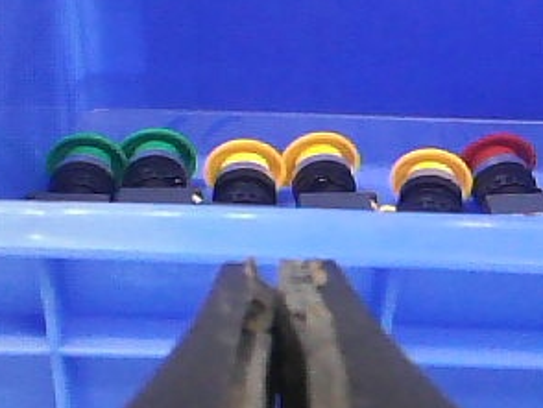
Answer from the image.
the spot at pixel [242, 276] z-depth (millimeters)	116
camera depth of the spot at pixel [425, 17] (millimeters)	466
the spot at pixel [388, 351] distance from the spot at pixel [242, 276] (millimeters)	28
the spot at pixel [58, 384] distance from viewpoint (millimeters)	188
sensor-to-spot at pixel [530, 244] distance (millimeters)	168
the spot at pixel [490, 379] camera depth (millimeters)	190
